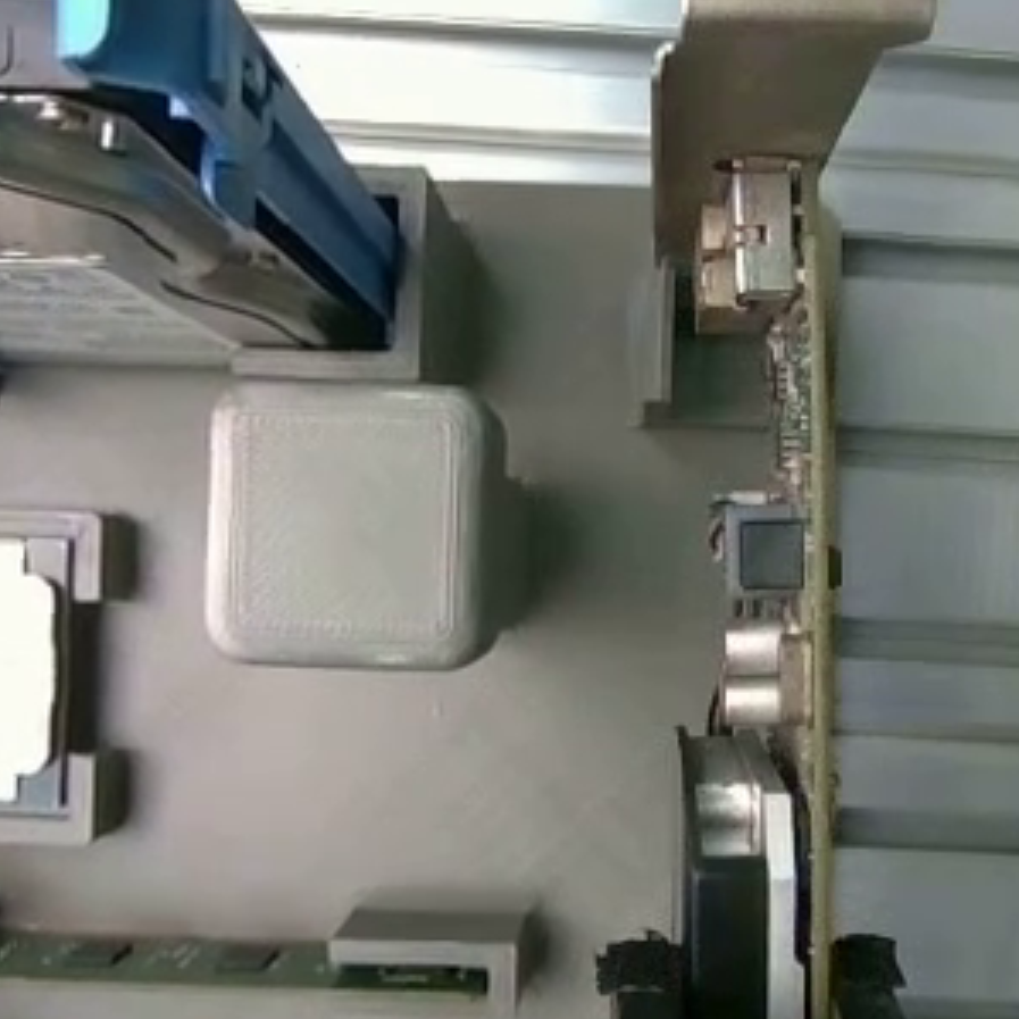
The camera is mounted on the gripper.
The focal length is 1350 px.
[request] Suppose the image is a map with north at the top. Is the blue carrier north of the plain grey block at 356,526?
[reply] Yes
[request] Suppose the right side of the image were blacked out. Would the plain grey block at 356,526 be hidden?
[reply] No
